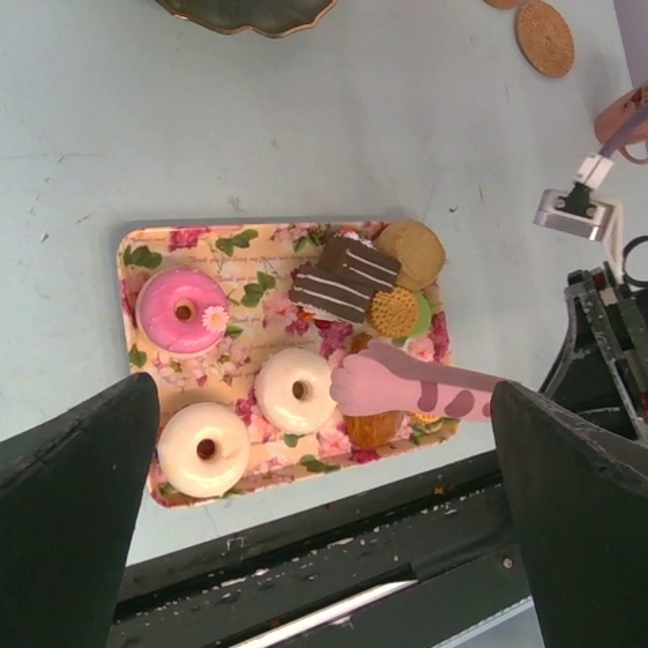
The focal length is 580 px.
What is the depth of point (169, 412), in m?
0.442
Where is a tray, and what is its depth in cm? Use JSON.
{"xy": [247, 255], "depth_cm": 49.0}
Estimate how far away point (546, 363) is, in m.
0.642
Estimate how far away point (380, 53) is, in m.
0.591
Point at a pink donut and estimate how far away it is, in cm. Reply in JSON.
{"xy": [180, 307], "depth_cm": 44.5}
